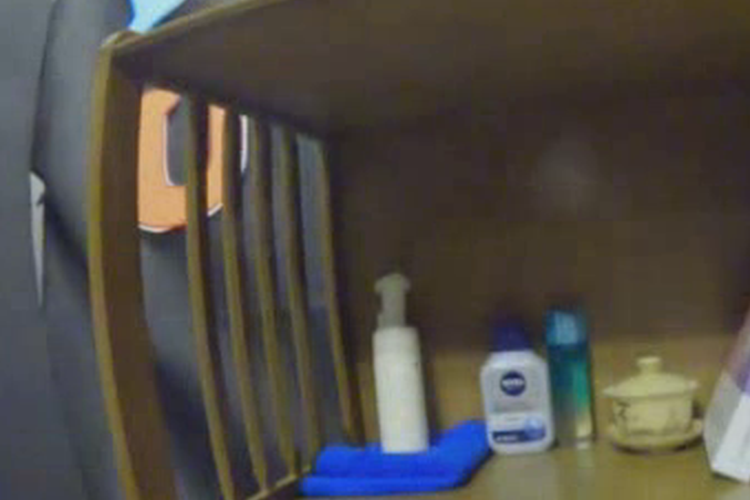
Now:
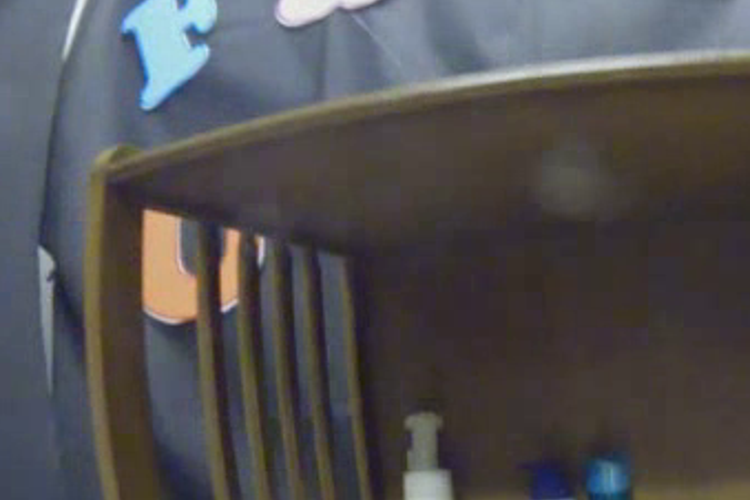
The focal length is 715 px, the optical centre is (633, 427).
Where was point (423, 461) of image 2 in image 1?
[392, 319]
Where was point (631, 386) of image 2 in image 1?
[587, 248]
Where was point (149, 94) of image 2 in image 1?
[136, 25]
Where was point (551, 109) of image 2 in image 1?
out of view
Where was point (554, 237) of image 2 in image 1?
[515, 117]
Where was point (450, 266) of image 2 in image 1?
[419, 146]
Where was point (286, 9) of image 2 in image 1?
out of view
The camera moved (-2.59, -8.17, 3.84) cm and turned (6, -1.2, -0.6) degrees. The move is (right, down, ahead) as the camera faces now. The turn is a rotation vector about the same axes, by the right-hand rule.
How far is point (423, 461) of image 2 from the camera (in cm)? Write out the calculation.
Match in image 1: (392, 319)
Lens distortion: too large to triangulate
Depth by eye ≈ 59.9 cm
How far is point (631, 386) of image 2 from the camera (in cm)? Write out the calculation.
Match in image 1: (587, 248)
Lens distortion: too large to triangulate
Depth by eye ≈ 62.3 cm
